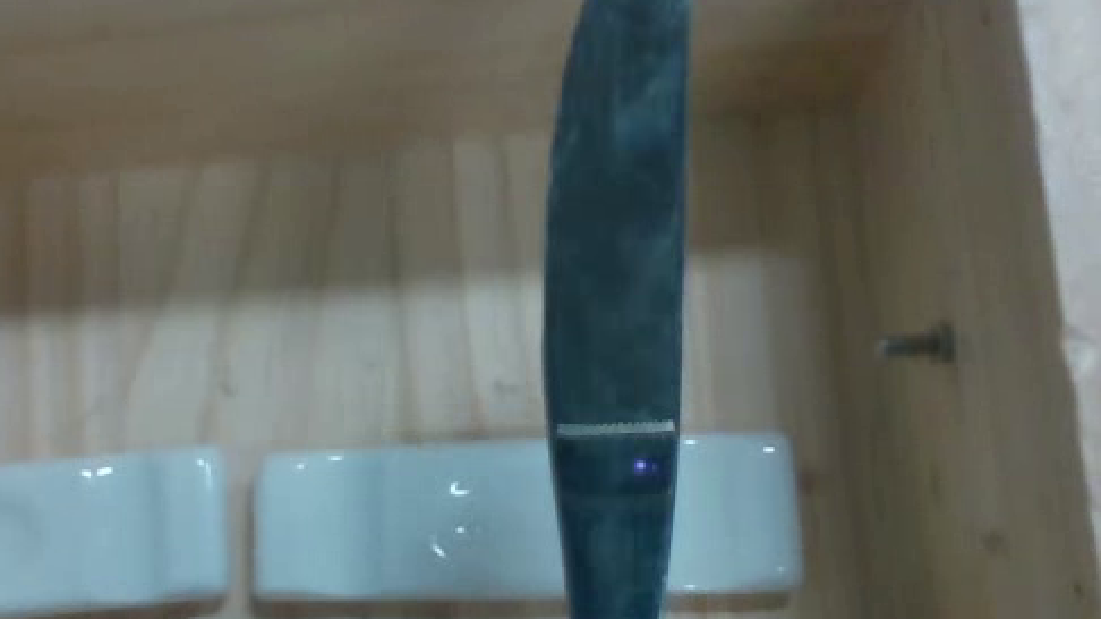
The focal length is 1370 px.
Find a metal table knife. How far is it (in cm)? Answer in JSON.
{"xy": [617, 309], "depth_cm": 17.3}
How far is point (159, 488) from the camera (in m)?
0.298
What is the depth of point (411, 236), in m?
0.313
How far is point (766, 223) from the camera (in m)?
0.303
